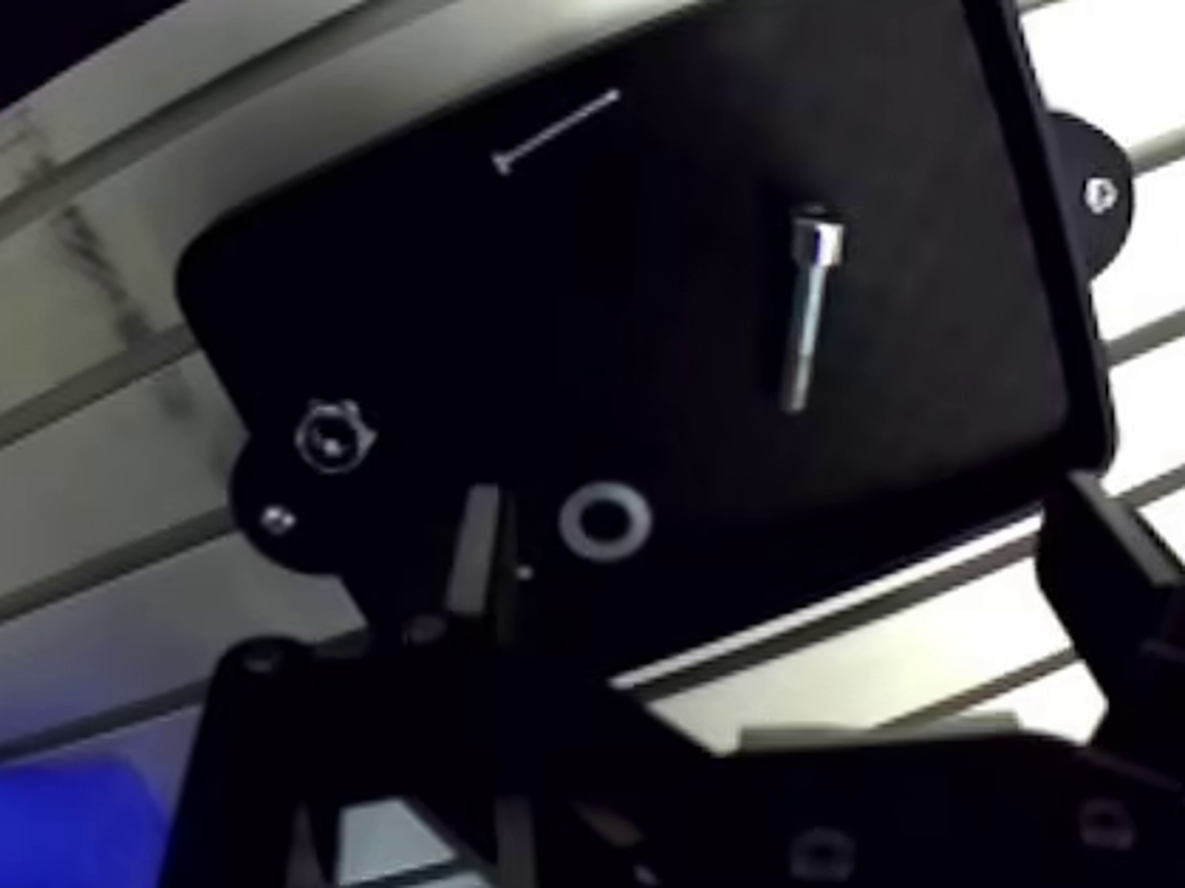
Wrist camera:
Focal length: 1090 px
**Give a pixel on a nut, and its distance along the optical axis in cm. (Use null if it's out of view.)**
(337, 431), 26.0 centimeters

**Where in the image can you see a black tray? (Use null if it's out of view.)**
(931, 151)

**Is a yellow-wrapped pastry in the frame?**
no

